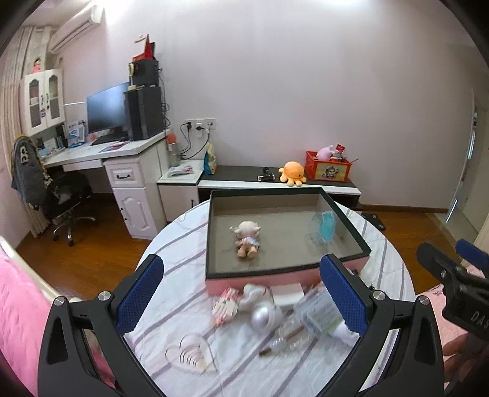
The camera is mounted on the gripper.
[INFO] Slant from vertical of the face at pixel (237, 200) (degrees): 11
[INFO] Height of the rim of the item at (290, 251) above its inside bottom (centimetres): 4.9
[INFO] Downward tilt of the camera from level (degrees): 32
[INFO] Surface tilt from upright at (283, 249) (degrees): 90
